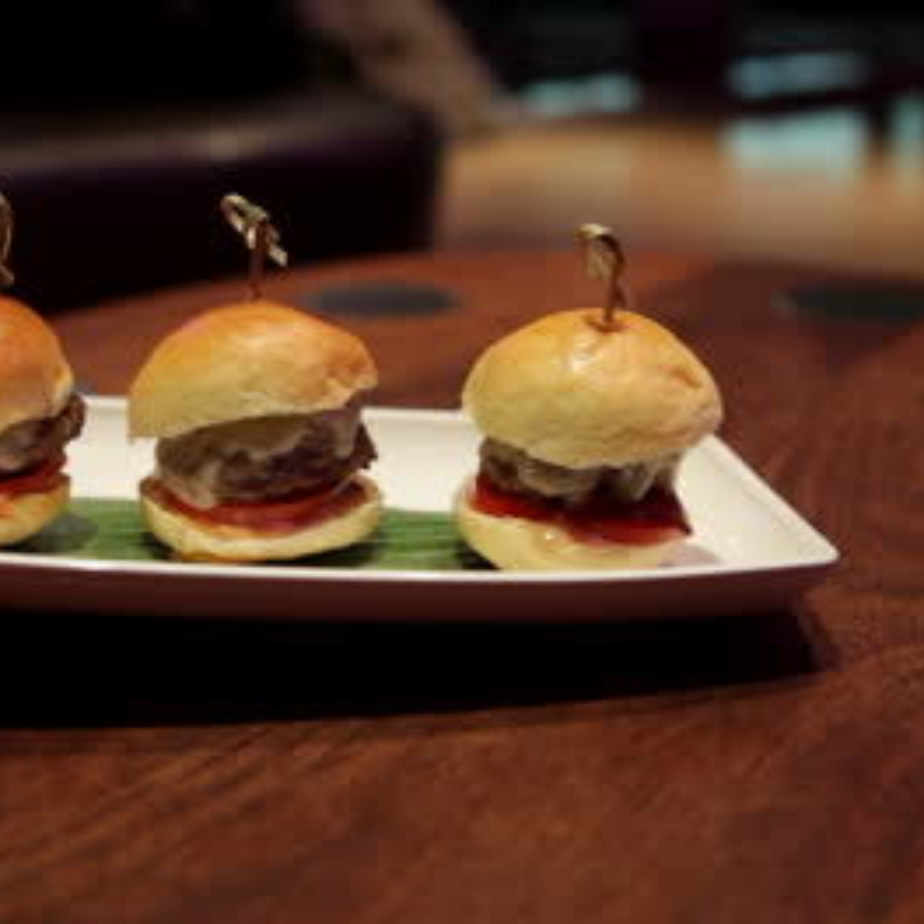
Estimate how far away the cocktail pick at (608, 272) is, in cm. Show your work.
Edges: (586, 223), (611, 326)
Actual span: about 2.8 cm
Span in the image = sqrt((611 - 586)^2 + (326 - 223)^2) = 106 px
Focal length: about 1440 px
Distance = focal length * actual span / span in the image = 1440 * 2.8 / 106 = 38.0 cm
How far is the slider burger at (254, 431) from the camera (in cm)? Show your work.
Edges: (254, 298), (254, 563)
Actual span: about 6.9 cm
Span in the image = 563 - 298 = 265 px
Distance = focal length * actual span / span in the image = 1440 * 6.9 / 265 = 37.5 cm
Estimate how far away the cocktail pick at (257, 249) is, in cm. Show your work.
Edges: (225, 194), (260, 297)
Actual span: about 3.0 cm
Span in the image = sqrt((260 - 225)^2 + (297 - 194)^2) = 109 px
Distance = focal length * actual span / span in the image = 1440 * 3.0 / 109 = 39.6 cm
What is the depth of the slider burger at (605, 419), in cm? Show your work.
Edges: (587, 223), (587, 570)
Actual span: about 8.9 cm
Span in the image = 570 - 223 = 347 px
Distance = focal length * actual span / span in the image = 1440 * 8.9 / 347 = 36.9 cm
